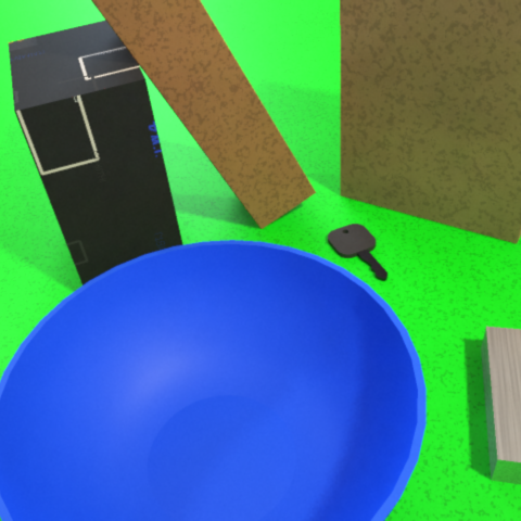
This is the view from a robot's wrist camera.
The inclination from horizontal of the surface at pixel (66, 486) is 48°.
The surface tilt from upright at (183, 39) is 0°.
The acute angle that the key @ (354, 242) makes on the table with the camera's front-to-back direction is 18°.
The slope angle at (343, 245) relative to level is 1°.
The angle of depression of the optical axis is 42°.
